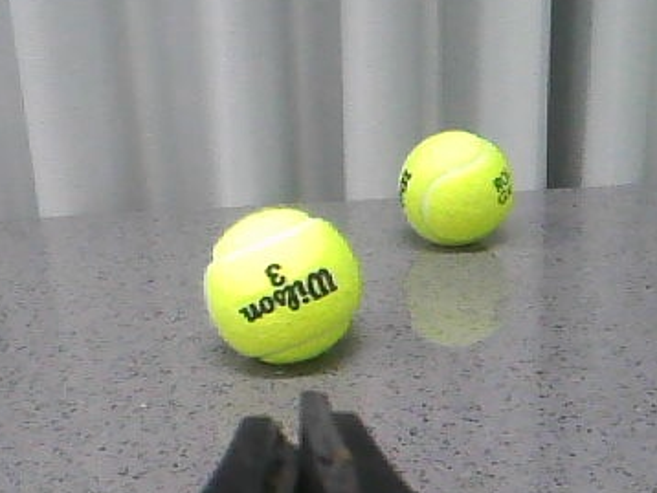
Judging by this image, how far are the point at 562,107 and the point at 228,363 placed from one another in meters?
0.386

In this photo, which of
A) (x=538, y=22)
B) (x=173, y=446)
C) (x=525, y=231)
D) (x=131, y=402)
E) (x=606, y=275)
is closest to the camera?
(x=173, y=446)

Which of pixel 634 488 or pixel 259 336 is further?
pixel 259 336

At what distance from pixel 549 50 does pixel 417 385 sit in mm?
365

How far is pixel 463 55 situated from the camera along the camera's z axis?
66.3 centimetres

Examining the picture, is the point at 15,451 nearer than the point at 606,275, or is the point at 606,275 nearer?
the point at 15,451

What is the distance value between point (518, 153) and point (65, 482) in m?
0.449

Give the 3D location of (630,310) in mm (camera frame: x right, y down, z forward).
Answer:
(144, 31, 436)

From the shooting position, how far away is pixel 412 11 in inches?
25.40

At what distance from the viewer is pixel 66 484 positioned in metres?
0.309

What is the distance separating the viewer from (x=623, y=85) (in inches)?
25.79

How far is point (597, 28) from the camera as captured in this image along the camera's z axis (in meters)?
0.645

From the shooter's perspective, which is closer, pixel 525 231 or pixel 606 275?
pixel 606 275

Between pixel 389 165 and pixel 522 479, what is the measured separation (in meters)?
0.394

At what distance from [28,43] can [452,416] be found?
43.2 cm

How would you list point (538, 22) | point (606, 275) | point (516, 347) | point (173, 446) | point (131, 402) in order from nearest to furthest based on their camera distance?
point (173, 446) < point (131, 402) < point (516, 347) < point (606, 275) < point (538, 22)

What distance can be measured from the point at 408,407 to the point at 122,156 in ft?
1.282

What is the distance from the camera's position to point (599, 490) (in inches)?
11.51

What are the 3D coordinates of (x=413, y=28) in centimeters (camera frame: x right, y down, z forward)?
(6.1, -15.5, 65.0)

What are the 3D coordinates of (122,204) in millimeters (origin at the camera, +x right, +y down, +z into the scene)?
(-157, -32, 680)

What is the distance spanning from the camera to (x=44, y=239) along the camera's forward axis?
0.613 m

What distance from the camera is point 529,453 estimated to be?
12.40 inches

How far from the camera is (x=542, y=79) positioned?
25.56 inches
